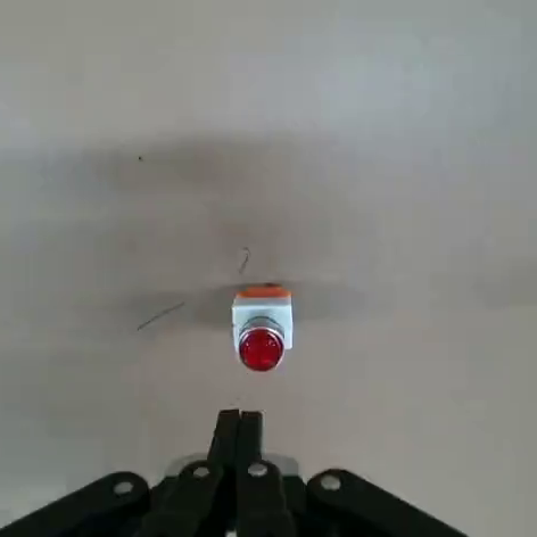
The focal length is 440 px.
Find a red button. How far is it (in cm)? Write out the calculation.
Location: (259, 347)
Endpoints: (245, 334), (276, 365)
Apparent size = √((276 − 245)² + (365 − 334)²) = 44 px
Actual size ≈ 2.4 cm
Depth = focal length × actual size ÷ apparent size = 440 × 2.4 ÷ 44 = 24.0 cm
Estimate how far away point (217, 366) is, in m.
0.34
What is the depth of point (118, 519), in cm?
9.7
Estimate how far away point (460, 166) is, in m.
0.29
